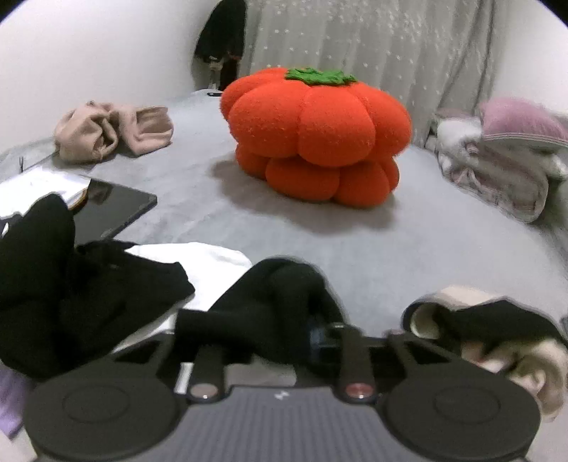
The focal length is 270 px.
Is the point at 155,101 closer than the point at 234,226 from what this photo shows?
No

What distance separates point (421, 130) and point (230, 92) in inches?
86.47

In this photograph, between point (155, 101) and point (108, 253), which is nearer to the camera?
point (108, 253)

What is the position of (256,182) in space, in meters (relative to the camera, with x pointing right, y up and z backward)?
(-0.049, 0.135, -0.518)

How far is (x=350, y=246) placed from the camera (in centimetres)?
40.2

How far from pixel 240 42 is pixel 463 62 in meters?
2.010

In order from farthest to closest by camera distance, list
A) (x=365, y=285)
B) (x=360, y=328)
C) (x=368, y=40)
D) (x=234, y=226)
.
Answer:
(x=368, y=40)
(x=234, y=226)
(x=365, y=285)
(x=360, y=328)

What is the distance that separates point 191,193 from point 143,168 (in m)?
0.167

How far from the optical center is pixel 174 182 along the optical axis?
0.470m

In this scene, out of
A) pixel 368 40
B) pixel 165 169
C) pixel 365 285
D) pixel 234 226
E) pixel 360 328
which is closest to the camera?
pixel 360 328

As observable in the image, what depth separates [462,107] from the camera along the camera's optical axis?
171.4 cm

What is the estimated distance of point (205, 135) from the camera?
72.8 cm

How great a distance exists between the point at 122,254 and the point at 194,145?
0.521 metres

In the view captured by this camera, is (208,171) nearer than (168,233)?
No

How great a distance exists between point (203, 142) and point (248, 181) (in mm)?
266

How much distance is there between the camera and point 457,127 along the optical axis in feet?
2.964

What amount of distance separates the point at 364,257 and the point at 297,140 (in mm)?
200

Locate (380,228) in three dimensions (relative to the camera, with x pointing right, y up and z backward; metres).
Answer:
(0.180, 0.039, -0.462)

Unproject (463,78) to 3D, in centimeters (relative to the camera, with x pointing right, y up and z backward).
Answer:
(160.9, 151.3, -155.5)

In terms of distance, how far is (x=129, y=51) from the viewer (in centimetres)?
120.0

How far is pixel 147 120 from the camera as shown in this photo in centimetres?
58.1

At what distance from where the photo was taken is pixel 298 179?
45.1 cm

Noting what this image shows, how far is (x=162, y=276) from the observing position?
221mm
